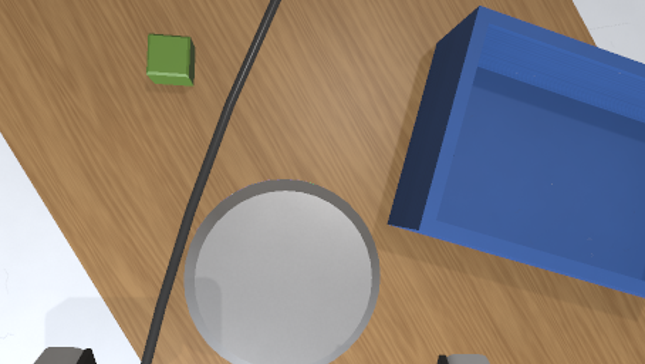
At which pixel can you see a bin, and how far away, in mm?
(586, 165), 293 mm

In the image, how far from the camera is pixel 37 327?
0.247 meters

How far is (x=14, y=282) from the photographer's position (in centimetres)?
24.6

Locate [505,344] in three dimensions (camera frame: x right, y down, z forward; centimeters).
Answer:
(11.6, 10.4, 28.4)

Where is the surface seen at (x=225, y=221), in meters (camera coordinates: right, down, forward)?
(-0.031, 0.013, 0.143)

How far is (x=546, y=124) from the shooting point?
291mm

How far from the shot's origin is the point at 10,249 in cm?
24.7

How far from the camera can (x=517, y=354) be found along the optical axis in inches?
11.22

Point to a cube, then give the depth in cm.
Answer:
(171, 60), 24.0 cm

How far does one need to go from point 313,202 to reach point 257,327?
4.4 cm

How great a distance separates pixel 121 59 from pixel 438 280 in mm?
232

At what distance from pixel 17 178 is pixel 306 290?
7.84 inches

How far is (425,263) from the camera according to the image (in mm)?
279

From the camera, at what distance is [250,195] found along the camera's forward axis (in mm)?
145

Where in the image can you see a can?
(282, 277)

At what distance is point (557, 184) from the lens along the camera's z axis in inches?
11.42
